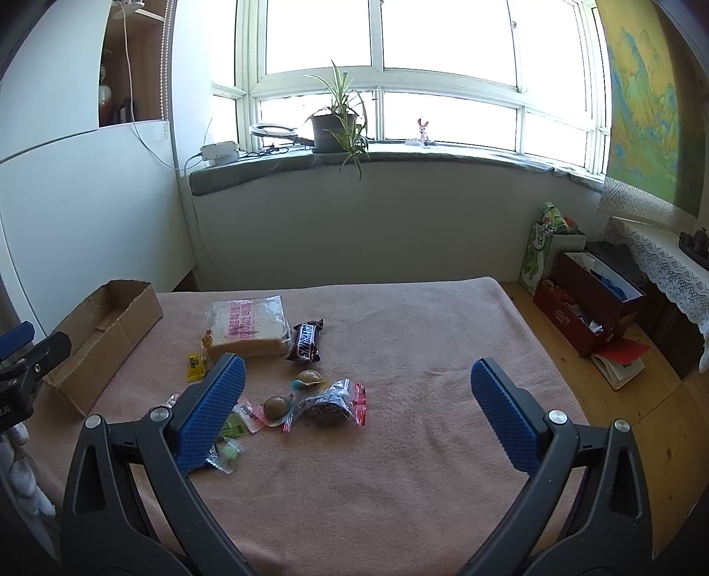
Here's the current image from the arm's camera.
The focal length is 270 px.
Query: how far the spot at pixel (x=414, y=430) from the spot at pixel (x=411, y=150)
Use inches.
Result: Roughly 28.4 in.
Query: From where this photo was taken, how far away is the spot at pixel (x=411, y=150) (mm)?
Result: Roughly 717 mm from the viewpoint.
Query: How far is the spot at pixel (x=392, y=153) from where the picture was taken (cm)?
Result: 69.9 cm or so.
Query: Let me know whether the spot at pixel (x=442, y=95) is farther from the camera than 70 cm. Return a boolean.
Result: true
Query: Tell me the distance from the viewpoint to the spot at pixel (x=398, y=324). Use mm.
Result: About 367 mm from the camera.
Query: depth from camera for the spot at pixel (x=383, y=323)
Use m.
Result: Estimated at 0.369 m.
